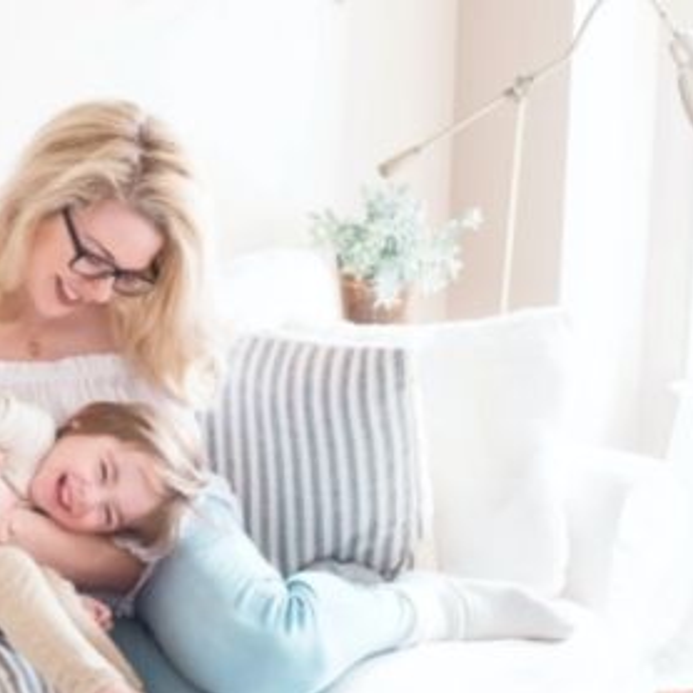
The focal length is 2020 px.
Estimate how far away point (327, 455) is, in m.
2.627
